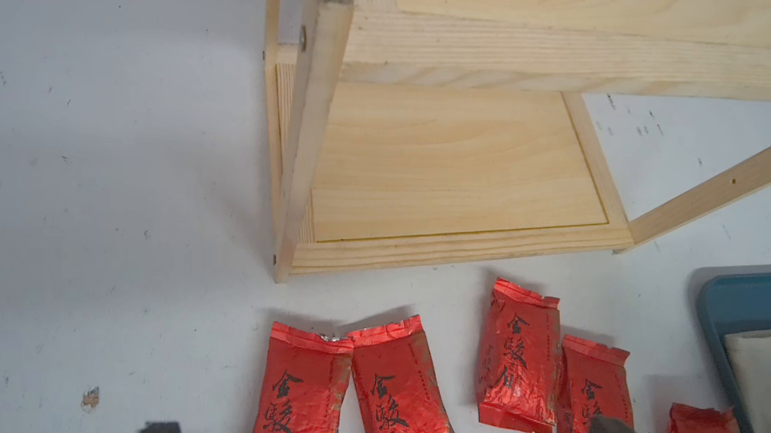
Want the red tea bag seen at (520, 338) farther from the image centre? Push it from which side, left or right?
left
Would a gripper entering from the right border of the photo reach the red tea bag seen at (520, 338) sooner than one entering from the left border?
yes
